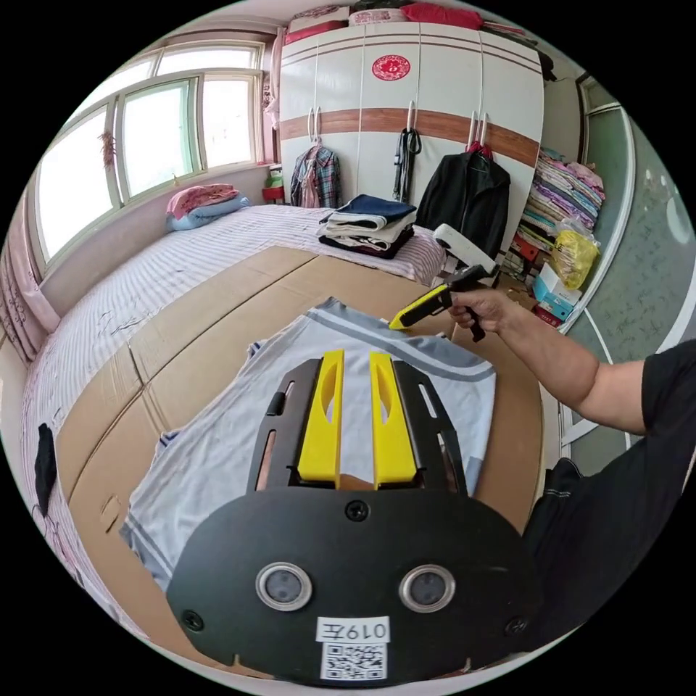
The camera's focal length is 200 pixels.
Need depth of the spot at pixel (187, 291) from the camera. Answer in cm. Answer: Roughly 53.5 cm.
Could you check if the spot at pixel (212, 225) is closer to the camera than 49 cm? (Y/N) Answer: N.
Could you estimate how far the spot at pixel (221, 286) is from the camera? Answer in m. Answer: Roughly 0.495 m.
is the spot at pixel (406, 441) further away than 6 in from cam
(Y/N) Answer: N.
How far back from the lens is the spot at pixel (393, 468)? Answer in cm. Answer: Roughly 6.3 cm.
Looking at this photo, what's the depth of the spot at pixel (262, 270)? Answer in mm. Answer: Roughly 545 mm.
